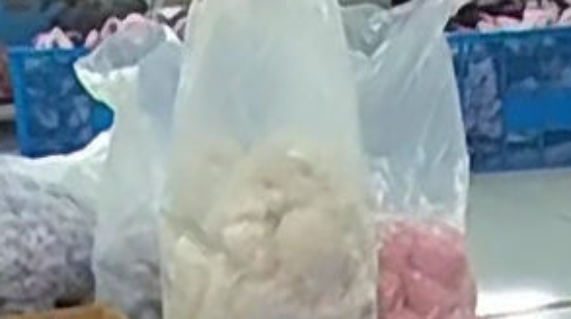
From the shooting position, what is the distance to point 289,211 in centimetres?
160.6

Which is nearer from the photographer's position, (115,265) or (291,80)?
(291,80)

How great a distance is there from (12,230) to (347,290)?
87.8cm

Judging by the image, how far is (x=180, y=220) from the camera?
168.5 cm

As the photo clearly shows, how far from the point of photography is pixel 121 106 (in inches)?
79.43

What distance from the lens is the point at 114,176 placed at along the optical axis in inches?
85.57

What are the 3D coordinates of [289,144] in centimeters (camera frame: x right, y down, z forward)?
(0.5, -1.9, 155.7)

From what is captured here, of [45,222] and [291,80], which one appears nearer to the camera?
[291,80]

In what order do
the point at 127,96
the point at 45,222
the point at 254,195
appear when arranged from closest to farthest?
the point at 254,195
the point at 127,96
the point at 45,222

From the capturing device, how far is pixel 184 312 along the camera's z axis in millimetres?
1733

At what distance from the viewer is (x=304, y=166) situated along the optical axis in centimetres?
162.2

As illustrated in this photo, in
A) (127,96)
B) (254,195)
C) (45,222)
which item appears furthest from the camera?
(45,222)

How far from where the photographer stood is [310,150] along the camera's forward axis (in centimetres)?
163.2

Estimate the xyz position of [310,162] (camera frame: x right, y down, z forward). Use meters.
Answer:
(0.035, 0.004, 1.630)

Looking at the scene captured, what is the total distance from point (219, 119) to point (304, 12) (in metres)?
0.214

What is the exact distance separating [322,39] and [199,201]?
0.940 feet

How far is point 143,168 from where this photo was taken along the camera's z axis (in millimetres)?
2132

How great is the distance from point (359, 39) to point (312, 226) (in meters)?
0.750

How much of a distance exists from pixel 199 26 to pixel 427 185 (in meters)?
0.673

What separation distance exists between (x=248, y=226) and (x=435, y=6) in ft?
2.597

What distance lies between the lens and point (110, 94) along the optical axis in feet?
6.627

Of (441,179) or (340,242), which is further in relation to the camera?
(441,179)

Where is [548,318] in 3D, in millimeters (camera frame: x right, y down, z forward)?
(571, 345, 2588)
